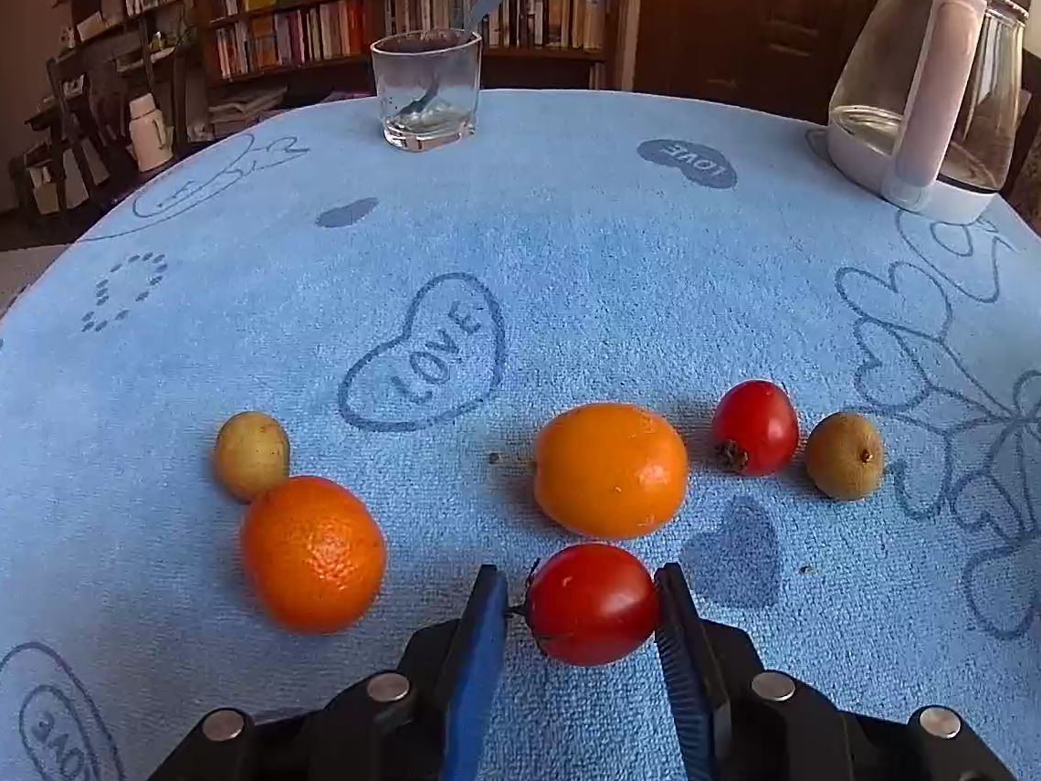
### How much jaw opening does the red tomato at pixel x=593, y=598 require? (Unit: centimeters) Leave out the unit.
2.7

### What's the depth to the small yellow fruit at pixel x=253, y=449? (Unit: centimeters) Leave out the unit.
14.4

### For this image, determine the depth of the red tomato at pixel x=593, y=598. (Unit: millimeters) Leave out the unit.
110

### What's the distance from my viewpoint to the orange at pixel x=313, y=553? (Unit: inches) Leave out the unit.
4.5

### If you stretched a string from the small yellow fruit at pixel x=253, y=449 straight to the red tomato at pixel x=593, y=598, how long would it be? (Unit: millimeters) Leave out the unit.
107

